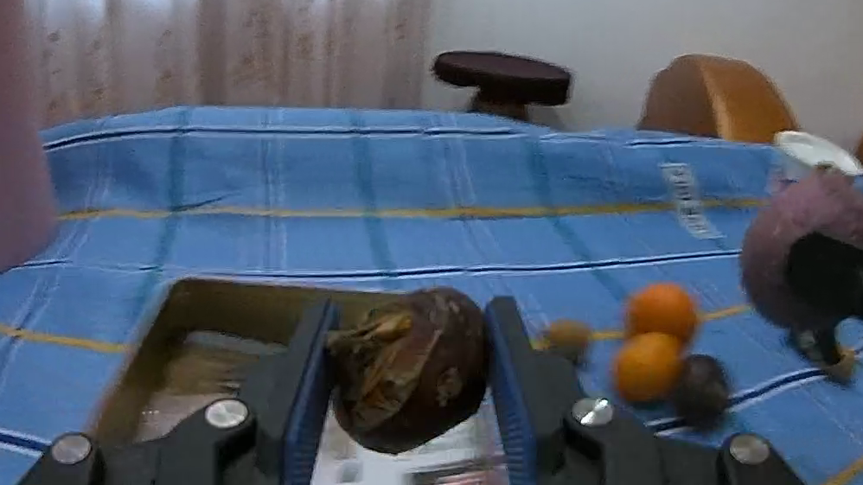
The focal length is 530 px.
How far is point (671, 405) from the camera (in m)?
0.237
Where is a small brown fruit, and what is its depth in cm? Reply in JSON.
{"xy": [569, 333], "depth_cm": 27.4}
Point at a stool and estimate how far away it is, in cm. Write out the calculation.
Position in the image: (503, 79)
Opposite edges: (432, 72), (569, 98)
Size in pixels = √((569 − 432)² + (98 − 72)²) = 139 px
Real size ≈ 58.0 cm
Depth = focal length × real size / size in pixels = 530 × 58.0 / 139 = 221.2 cm
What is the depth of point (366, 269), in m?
0.352
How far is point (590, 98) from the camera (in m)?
2.514
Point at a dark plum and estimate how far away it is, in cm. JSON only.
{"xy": [704, 390], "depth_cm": 22.3}
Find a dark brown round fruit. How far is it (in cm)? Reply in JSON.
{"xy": [412, 370], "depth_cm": 9.8}
